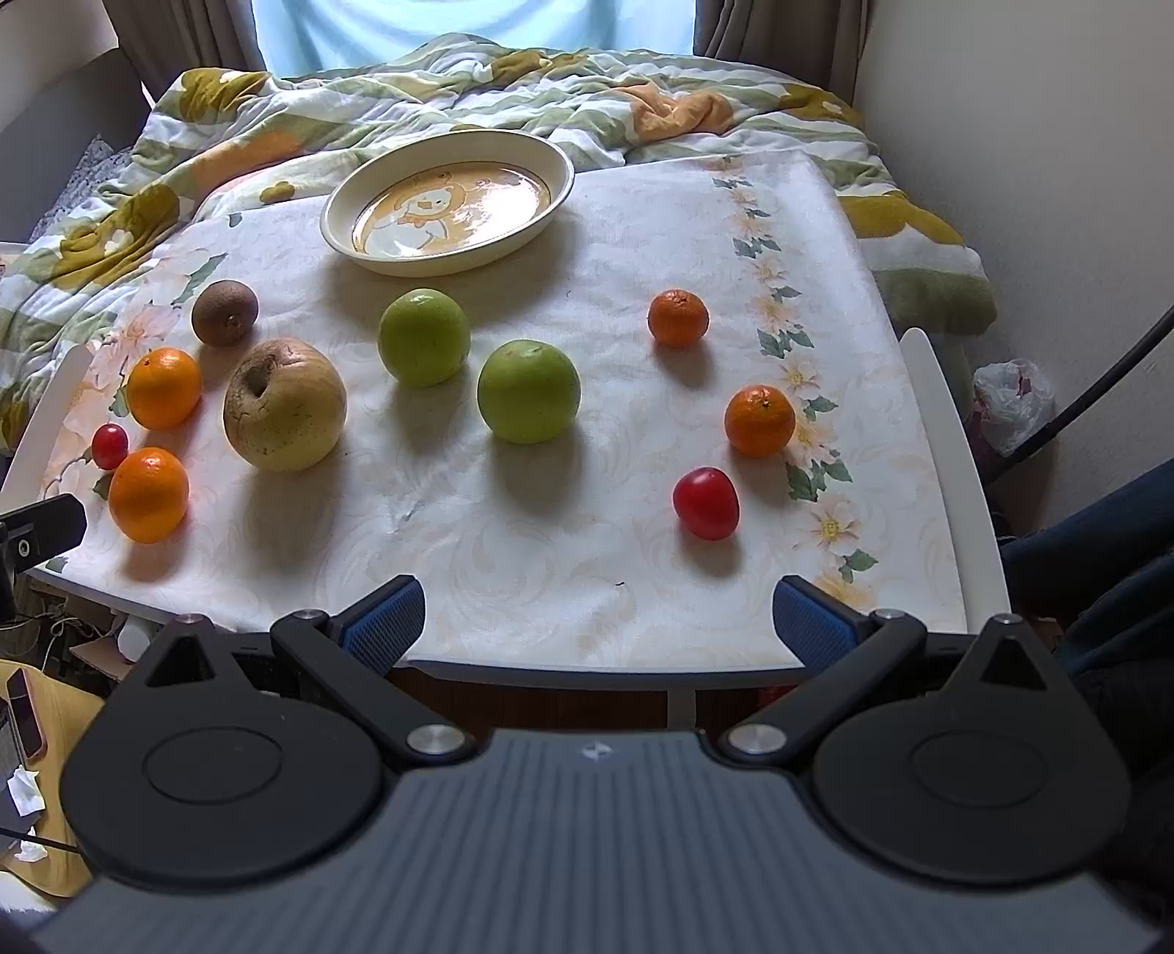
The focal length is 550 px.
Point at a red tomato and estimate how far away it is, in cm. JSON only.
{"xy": [706, 503], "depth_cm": 24.5}
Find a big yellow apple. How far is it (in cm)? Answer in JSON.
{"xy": [285, 402], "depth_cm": 23.3}
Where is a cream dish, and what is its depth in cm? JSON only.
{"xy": [447, 201], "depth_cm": 39.9}
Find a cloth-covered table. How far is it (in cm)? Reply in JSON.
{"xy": [513, 529], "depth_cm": 25.9}
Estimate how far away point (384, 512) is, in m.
0.262
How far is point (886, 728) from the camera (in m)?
0.053
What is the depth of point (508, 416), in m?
0.262
